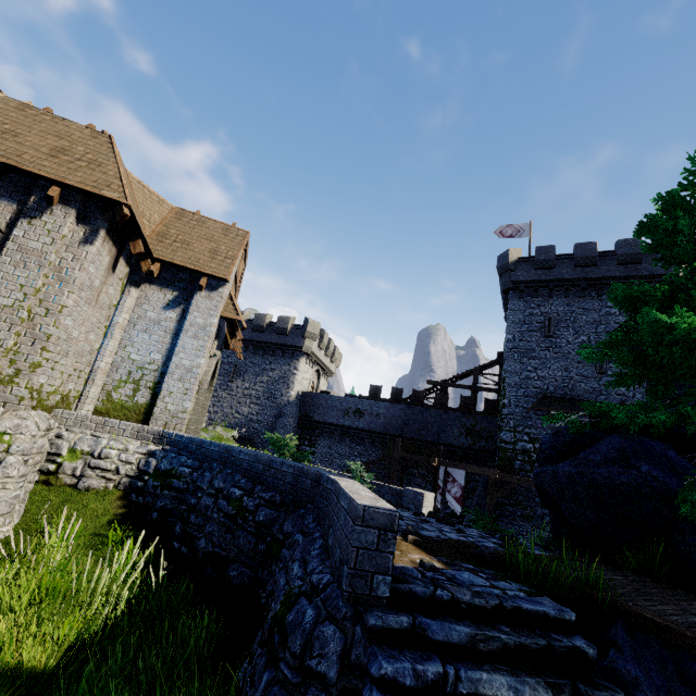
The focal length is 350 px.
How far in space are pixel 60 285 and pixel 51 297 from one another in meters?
0.35

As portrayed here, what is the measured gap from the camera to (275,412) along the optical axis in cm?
3203

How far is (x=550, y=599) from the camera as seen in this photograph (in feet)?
12.7

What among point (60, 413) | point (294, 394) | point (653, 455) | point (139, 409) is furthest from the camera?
point (294, 394)

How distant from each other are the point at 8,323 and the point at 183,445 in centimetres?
472

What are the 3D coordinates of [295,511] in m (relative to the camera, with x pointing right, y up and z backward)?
(-0.95, -2.95, -6.27)

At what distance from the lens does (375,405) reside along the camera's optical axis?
30.7 meters

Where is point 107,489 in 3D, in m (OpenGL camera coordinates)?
(-5.78, -3.41, -8.35)

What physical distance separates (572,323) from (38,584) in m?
28.9

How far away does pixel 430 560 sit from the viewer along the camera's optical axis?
4.08m

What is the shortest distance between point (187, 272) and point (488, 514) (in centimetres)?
2072

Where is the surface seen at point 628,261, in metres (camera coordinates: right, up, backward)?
(19.17, 5.92, -23.83)

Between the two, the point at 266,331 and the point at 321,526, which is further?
the point at 266,331

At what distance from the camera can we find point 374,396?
1261 inches

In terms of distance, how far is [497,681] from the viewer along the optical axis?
2.79 metres

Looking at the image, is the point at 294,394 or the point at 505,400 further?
the point at 294,394

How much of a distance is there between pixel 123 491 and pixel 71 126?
35.7 ft

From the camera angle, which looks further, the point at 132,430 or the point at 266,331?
the point at 266,331

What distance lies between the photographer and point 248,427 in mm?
32094

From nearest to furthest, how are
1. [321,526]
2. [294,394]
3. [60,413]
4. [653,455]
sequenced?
[321,526], [653,455], [60,413], [294,394]

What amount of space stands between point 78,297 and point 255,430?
974 inches

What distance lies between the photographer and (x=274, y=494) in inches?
268

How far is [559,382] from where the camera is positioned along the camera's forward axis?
23938mm
